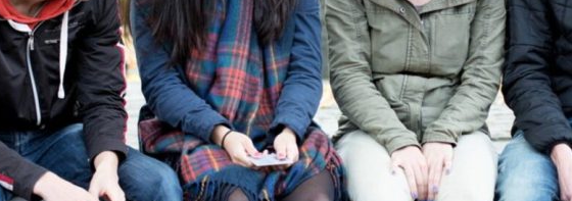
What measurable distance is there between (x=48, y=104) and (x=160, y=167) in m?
0.35

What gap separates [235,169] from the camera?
3.54m

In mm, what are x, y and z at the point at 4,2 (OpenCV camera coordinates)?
(-691, -241, 3472)

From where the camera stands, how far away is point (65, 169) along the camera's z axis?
3678 mm

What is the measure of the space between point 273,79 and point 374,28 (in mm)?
350

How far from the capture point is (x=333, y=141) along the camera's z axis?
406cm

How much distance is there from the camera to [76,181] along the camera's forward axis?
3673 millimetres

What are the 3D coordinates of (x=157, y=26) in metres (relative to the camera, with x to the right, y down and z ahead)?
(-0.34, -0.20, 3.75)

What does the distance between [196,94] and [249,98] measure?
0.47ft

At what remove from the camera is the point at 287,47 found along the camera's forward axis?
12.7ft

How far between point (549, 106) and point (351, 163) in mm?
568

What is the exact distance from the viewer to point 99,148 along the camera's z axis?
357 centimetres

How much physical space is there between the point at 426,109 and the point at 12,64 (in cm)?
115

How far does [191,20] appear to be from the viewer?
3745 millimetres

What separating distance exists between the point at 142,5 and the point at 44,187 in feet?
2.17

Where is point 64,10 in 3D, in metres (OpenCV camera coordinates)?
(-0.56, -0.23, 3.58)

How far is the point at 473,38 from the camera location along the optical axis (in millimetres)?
3976

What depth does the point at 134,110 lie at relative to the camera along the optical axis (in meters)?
7.87
